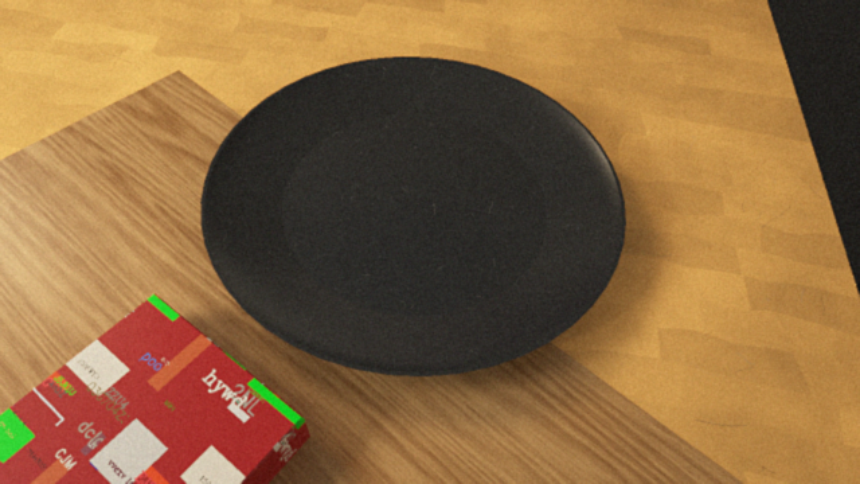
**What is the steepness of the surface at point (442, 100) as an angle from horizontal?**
21°

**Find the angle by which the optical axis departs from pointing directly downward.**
37°

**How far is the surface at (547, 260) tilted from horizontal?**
20°

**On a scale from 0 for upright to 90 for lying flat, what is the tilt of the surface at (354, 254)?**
90°

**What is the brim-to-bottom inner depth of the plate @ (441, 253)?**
2cm

